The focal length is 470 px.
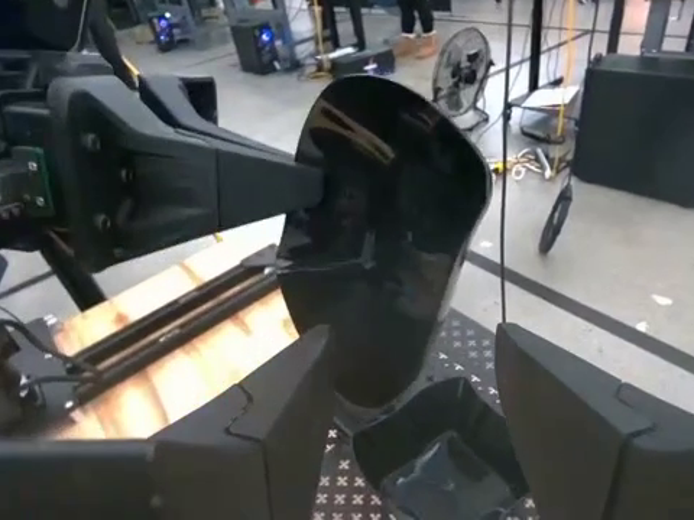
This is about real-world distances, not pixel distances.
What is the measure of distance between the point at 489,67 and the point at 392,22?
252.9cm

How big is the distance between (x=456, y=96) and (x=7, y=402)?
118.97 inches

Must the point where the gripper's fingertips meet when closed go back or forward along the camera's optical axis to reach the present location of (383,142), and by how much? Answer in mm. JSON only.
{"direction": "forward", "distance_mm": 39}

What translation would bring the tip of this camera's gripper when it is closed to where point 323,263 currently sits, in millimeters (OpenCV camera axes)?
(-25, -18, 60)

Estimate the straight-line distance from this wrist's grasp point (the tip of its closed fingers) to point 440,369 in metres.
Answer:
0.258

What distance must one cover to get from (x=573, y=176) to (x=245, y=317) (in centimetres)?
223.1

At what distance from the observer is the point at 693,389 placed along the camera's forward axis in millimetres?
1321

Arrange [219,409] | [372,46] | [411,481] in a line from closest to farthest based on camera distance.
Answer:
[219,409]
[411,481]
[372,46]

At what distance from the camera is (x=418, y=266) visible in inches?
5.91

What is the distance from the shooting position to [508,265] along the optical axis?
1.914 metres

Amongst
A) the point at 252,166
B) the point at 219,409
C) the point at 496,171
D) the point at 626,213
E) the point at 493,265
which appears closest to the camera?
the point at 219,409

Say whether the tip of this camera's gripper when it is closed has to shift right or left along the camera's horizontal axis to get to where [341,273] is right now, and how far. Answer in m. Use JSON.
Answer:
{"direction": "left", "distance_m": 0.019}

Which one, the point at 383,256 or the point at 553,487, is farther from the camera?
the point at 383,256

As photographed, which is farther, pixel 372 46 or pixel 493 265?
pixel 372 46

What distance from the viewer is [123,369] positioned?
58.5 centimetres

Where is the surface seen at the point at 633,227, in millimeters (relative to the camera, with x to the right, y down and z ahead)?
(1261, -143, 1974)

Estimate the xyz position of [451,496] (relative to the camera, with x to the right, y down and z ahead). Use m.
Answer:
(0.062, 0.140, 0.271)

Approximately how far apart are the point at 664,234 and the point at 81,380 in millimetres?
2140

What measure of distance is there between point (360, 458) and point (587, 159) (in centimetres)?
238.2

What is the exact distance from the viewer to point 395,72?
168.46 inches

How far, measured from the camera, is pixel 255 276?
689mm

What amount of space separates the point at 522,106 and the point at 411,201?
308.1cm

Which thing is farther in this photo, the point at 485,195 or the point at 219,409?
the point at 485,195

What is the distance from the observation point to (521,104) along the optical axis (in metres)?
2.907

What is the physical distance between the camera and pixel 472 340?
0.368 meters

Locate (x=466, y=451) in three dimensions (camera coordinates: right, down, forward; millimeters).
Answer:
(76, 121, 292)

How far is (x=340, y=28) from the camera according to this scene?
15.390 ft
